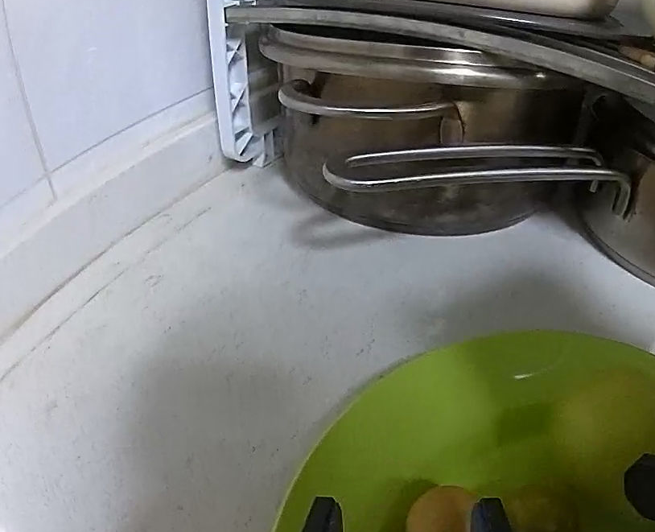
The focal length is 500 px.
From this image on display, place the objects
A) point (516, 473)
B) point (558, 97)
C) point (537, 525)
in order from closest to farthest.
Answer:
point (537, 525)
point (516, 473)
point (558, 97)

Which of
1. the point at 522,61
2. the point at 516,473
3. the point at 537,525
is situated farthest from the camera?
the point at 522,61

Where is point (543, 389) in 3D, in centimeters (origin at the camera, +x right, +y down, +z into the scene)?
(8.8, 4.9, 18.4)

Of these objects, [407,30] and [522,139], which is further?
[522,139]

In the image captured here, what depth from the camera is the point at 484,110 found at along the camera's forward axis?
23.0 cm

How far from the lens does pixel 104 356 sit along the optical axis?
23.1 centimetres

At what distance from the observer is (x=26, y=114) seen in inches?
9.30

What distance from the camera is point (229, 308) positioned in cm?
25.2

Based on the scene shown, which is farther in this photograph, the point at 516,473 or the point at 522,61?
the point at 522,61

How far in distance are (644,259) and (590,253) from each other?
37mm

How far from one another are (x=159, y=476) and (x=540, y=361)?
165 millimetres

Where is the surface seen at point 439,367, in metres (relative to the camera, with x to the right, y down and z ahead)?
(0.044, 0.040, 0.188)

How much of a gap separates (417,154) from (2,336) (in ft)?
0.81

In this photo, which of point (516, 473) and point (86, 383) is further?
point (86, 383)

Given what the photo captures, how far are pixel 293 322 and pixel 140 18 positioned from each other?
0.22 m

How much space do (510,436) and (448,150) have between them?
0.434 feet

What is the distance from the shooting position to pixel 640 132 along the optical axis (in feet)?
0.75

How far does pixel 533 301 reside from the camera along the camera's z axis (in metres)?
0.24

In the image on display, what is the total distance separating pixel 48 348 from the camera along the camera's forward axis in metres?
0.24

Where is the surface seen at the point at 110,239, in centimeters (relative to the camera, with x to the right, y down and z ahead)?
(-14.0, -2.3, 30.1)

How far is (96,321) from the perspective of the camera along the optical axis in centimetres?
25.2

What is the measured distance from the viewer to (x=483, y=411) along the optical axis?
0.18 m

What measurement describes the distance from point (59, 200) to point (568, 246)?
1.023ft
